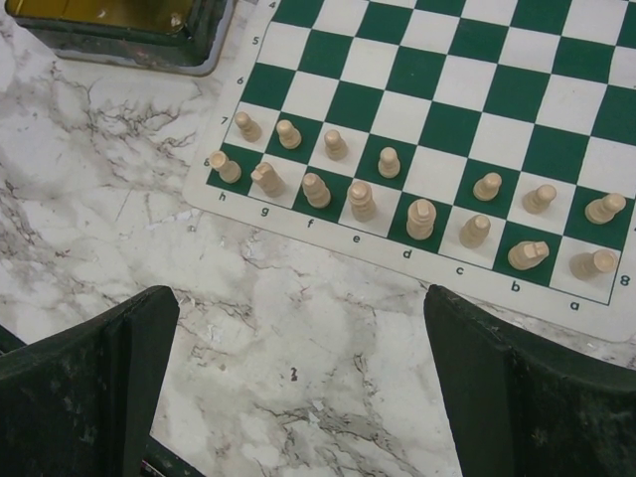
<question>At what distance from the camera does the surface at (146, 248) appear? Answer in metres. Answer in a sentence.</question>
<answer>The camera is separated from the surface at (146, 248) by 0.343 m.</answer>
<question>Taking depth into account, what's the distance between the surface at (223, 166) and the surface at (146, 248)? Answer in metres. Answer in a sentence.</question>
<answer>A string stretched from the surface at (223, 166) to the surface at (146, 248) would measure 0.096 m.</answer>
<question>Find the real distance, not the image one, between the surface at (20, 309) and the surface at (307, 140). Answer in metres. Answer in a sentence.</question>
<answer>Between the surface at (20, 309) and the surface at (307, 140), the distance is 0.276 m.</answer>
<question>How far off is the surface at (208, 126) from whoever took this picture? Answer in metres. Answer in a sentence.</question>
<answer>The range from the camera to the surface at (208, 126) is 0.353 m.</answer>
